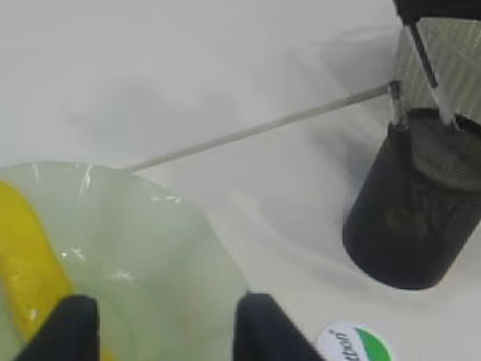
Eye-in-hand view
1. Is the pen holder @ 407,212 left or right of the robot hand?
I'd say right.
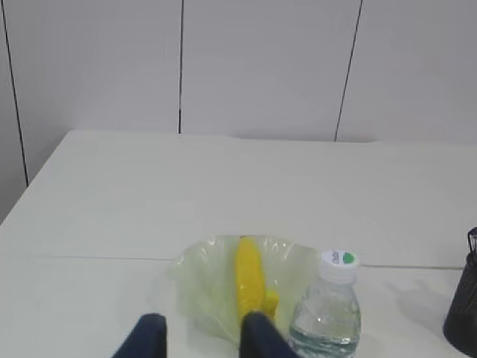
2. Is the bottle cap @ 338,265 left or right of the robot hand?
I'd say right.
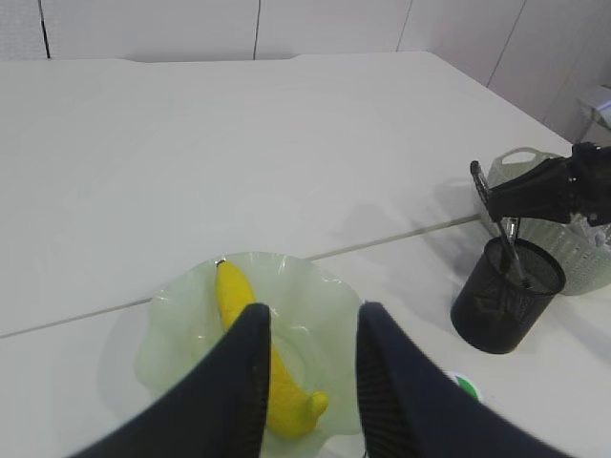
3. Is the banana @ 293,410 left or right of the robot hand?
I'd say left.
